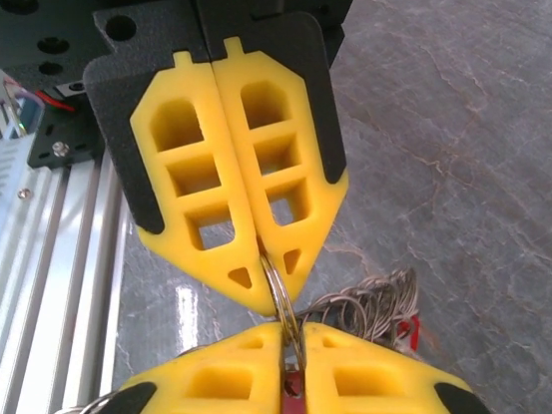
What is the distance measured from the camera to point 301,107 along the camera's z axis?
91mm

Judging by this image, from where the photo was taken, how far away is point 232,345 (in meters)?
0.079

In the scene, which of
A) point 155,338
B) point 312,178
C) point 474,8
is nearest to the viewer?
point 312,178

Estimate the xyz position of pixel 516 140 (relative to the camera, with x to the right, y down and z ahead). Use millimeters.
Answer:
(181, -50, 283)

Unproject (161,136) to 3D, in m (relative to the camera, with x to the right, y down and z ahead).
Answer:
(-0.026, -0.016, 0.090)

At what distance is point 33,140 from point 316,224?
1.301 ft

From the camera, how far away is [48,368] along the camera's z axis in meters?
0.260

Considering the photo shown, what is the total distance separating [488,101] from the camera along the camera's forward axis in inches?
12.19

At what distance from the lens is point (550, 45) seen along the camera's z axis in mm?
332

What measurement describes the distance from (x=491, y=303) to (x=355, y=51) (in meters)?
0.266

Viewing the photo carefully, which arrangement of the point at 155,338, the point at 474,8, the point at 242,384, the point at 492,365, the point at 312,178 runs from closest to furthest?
1. the point at 242,384
2. the point at 312,178
3. the point at 492,365
4. the point at 155,338
5. the point at 474,8

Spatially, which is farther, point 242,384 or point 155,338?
point 155,338

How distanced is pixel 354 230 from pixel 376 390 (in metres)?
0.200

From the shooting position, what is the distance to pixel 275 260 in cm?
9.7

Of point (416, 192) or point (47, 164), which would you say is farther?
point (47, 164)

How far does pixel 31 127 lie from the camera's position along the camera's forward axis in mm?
414

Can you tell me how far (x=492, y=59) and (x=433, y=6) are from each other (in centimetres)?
10.5

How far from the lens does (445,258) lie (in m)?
0.244

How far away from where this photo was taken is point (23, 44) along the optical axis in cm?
9.2

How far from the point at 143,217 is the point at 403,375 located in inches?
2.43

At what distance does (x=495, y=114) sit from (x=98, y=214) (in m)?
0.332

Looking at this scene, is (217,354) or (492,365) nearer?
(217,354)

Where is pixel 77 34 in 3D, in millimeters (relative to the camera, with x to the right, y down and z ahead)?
(-47, -41, 93)
